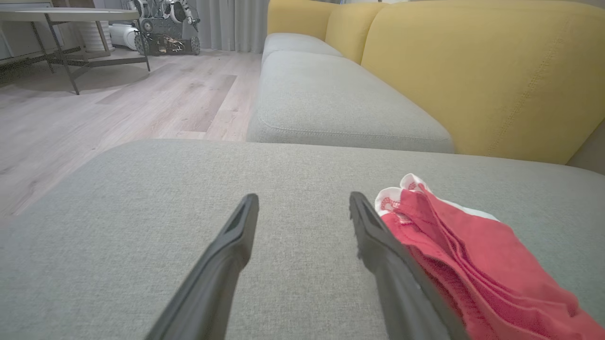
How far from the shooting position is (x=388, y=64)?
3.589 ft

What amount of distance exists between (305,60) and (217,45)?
8.922 ft

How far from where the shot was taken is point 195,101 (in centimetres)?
151.4

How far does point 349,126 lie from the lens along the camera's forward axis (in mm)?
571

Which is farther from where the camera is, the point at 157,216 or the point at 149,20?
the point at 149,20

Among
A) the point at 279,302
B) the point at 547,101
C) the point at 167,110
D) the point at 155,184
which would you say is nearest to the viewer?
the point at 279,302

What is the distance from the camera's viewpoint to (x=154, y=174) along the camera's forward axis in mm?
298

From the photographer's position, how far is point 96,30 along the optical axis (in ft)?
7.214

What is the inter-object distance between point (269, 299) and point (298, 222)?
84 millimetres

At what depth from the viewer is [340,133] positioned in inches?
22.03

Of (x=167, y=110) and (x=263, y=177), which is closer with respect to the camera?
(x=263, y=177)

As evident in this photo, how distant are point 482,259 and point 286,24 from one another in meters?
2.847

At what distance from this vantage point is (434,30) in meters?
0.788

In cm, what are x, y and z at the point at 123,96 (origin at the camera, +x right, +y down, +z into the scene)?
(-116.1, -54.4, 145.8)

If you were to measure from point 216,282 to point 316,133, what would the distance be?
0.511 meters

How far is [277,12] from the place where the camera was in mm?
2378

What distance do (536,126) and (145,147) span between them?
83.5 centimetres

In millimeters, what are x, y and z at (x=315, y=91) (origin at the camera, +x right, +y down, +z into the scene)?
(41, -267, 696)

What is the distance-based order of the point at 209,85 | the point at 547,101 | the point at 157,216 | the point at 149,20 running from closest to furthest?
the point at 157,216
the point at 547,101
the point at 209,85
the point at 149,20

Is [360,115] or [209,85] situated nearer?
[360,115]

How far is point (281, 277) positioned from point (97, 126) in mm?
1409

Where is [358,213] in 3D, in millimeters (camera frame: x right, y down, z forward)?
(23, 14, 95)

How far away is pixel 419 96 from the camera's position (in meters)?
0.843
